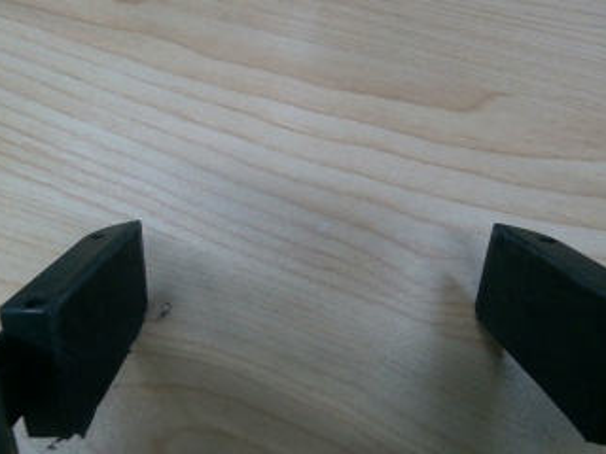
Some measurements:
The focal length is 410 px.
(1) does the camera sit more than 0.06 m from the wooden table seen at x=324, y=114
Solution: yes
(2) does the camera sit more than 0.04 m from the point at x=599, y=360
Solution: yes
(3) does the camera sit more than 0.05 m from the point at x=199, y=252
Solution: yes
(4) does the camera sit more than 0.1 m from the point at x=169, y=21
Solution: yes
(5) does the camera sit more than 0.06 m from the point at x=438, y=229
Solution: yes
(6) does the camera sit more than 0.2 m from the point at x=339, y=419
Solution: no
